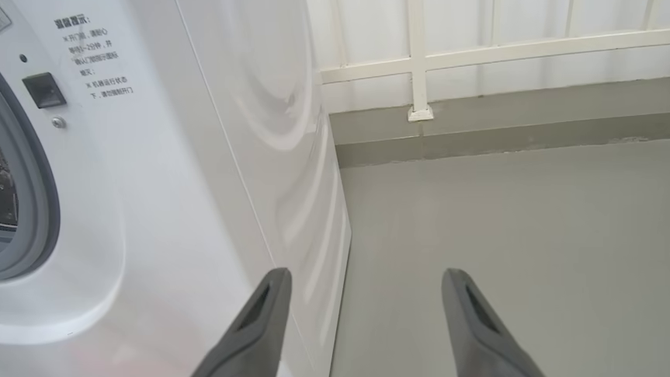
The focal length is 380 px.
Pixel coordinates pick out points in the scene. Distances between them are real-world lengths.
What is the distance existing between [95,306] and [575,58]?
1.412m

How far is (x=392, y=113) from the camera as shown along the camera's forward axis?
1323 mm

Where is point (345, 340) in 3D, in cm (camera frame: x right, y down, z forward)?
(1.7, 25.9, 62.4)

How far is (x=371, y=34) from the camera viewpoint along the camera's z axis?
4.039 ft

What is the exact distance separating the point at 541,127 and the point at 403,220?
498 millimetres

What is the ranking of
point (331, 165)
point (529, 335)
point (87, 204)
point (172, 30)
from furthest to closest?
point (331, 165) → point (529, 335) → point (87, 204) → point (172, 30)

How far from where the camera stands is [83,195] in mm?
330

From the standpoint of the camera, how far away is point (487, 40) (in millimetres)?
1189

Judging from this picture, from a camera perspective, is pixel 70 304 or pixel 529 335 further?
pixel 529 335

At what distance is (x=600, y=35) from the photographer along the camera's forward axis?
3.514 feet

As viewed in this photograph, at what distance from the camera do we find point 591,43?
1081mm

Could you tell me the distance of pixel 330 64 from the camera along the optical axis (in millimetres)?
1273

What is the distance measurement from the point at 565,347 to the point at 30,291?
70.3 cm

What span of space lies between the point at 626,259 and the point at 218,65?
29.57 inches

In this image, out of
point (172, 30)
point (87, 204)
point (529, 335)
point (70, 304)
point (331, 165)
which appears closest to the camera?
point (172, 30)

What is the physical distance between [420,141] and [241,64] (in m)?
0.828

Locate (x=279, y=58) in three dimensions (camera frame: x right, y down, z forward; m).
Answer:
(-0.064, -0.150, 0.483)

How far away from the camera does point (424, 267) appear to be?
0.750 m

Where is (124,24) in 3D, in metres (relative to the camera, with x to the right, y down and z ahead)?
(-0.119, -0.092, 0.237)

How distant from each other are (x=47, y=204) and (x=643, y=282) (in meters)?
0.837

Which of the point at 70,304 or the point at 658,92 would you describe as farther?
the point at 658,92

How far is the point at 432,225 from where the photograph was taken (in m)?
0.872

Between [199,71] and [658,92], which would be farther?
[658,92]
